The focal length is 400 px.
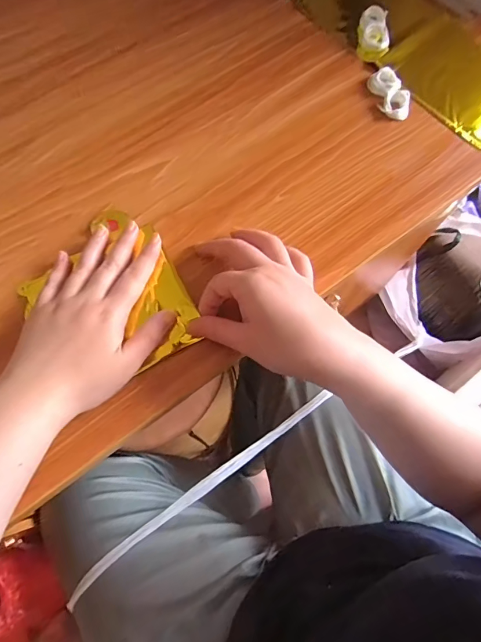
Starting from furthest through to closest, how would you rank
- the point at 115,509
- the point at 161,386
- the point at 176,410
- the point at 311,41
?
1. the point at 176,410
2. the point at 115,509
3. the point at 311,41
4. the point at 161,386

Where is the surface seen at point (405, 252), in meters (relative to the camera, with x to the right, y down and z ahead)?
(0.359, -0.148, 0.874)

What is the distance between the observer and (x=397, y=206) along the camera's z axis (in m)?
0.376

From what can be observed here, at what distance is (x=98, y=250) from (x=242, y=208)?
5.45 inches

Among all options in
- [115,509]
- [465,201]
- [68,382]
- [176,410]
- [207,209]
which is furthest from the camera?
[465,201]

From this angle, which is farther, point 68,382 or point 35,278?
point 35,278

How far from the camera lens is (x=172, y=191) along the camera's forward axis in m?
0.385

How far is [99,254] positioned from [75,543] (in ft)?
1.298

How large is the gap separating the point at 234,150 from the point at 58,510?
0.505 meters

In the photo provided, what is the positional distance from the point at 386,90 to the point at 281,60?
11.6 centimetres

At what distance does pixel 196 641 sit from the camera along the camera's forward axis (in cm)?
41.5

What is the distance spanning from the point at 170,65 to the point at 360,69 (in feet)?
0.665

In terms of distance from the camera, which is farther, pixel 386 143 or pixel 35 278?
pixel 386 143

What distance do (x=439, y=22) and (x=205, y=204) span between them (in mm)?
341

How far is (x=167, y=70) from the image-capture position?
0.418 metres

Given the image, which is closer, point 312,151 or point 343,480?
point 312,151

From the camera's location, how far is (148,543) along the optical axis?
0.503 metres

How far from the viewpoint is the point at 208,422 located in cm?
104.1

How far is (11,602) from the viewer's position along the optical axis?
49.5 cm

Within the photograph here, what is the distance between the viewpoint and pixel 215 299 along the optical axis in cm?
32.7

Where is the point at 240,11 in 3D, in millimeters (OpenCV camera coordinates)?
(0, -355, 460)

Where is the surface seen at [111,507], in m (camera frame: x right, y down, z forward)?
(-0.171, 0.247, 0.532)

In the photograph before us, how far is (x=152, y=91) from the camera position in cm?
40.9
